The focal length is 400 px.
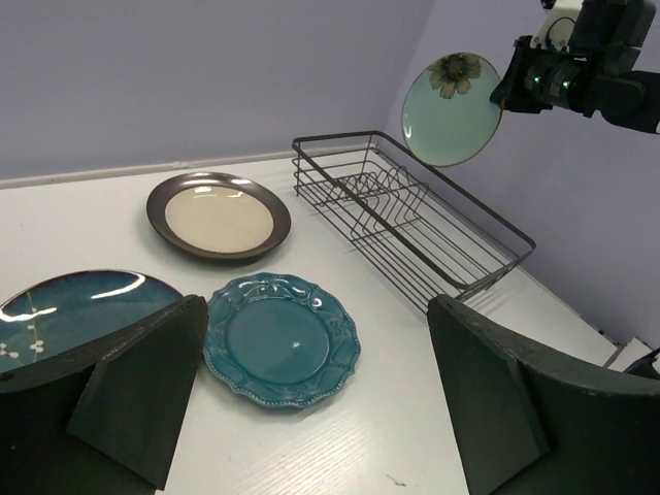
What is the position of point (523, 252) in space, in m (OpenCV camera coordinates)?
(0.406, -0.003, 0.855)

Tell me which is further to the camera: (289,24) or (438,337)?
(289,24)

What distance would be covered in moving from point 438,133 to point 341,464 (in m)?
0.500

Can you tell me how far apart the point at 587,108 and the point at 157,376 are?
0.538 m

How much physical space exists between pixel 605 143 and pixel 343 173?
50.1 centimetres

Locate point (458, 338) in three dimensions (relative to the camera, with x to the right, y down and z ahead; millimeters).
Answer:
(36, 24, 115)

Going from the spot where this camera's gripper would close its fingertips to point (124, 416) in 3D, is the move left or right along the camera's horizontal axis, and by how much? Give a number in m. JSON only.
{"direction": "left", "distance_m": 0.041}

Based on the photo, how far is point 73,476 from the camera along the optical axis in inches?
2.91

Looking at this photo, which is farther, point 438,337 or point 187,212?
point 187,212

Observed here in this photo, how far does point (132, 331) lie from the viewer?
0.337 feet

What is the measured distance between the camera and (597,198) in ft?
2.416

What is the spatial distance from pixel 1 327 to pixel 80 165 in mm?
348

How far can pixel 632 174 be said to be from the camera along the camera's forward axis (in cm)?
68.7

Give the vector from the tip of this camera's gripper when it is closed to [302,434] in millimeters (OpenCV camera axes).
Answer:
(-27, 180, 286)

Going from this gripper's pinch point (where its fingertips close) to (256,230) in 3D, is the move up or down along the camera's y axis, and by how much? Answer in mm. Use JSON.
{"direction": "up", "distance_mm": 53}

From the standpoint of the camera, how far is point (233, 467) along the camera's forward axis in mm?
392

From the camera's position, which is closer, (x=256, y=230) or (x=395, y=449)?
(x=395, y=449)

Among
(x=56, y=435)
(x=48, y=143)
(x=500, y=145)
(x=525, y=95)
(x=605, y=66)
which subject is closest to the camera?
(x=56, y=435)

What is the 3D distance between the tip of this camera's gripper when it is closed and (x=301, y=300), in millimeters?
422

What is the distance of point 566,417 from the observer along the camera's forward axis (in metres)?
0.062

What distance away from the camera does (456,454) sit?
47.1 centimetres

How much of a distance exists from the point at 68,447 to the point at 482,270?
77.7 cm

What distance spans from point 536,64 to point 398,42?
0.463 m

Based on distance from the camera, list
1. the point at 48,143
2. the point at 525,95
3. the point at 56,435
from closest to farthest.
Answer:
1. the point at 56,435
2. the point at 525,95
3. the point at 48,143

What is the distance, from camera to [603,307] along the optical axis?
773 millimetres

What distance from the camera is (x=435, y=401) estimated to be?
1.704 feet

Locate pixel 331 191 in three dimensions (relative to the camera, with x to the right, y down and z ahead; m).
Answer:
(-0.003, -0.126, 0.817)
